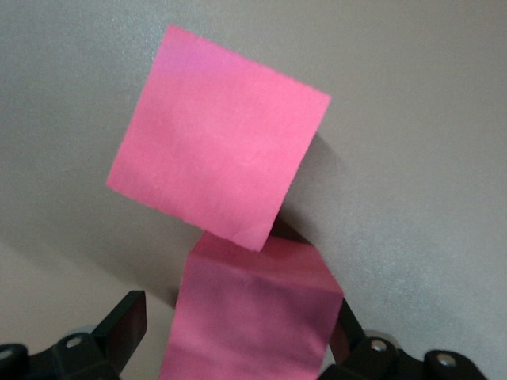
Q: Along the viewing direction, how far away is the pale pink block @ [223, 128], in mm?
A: 103 mm
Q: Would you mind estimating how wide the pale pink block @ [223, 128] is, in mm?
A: 58 mm
